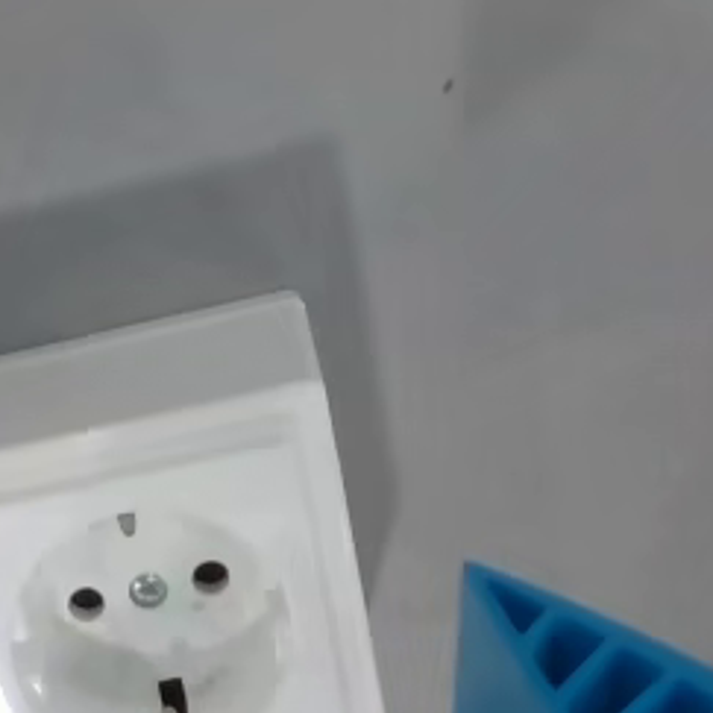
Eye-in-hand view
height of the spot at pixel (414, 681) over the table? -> Its height is 0.000 meters.
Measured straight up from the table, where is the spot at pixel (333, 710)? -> It's 0.048 meters up.
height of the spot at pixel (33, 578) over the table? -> Its height is 0.045 meters.
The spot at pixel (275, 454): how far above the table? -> Its height is 0.049 meters.
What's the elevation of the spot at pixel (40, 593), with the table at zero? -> Its height is 0.042 meters.
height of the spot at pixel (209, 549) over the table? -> It's 0.043 meters up.
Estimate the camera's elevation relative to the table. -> The camera is at 0.277 meters.
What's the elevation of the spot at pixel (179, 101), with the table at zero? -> Its height is 0.000 meters.
